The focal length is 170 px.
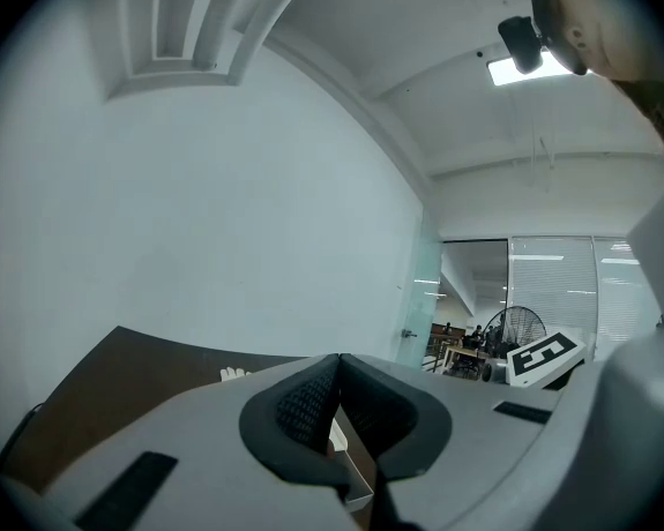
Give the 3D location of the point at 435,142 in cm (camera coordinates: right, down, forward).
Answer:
(175.1, -213.4, 236.3)

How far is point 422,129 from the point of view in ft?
7.300

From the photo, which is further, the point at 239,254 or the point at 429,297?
the point at 429,297

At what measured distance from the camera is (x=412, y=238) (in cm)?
202.1

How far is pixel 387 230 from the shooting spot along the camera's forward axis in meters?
1.636

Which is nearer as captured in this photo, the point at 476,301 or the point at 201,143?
the point at 201,143

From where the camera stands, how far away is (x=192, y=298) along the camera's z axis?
2.131 feet

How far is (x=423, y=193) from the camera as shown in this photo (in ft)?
8.831

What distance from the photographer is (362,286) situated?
137.8 centimetres

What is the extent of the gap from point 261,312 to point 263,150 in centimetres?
89.2

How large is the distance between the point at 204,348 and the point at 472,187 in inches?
153.14

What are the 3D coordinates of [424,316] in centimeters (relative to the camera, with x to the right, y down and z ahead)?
(124.5, 69.2, 211.6)

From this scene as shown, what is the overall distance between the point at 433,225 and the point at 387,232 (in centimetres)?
126.7

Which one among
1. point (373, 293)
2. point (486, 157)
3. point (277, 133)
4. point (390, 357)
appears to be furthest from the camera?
point (486, 157)

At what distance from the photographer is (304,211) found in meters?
1.038

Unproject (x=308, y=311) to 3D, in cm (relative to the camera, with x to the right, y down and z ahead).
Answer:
(-14.4, 28.2, 105.1)

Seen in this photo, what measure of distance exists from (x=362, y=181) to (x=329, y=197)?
1.418 ft

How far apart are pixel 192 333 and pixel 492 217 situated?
360.0 centimetres

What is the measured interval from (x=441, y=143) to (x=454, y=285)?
10.458ft

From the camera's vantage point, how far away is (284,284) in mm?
953

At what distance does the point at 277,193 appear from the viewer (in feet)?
3.030

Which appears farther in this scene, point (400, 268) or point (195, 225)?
point (400, 268)

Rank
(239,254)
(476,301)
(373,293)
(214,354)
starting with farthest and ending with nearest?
(476,301), (373,293), (239,254), (214,354)
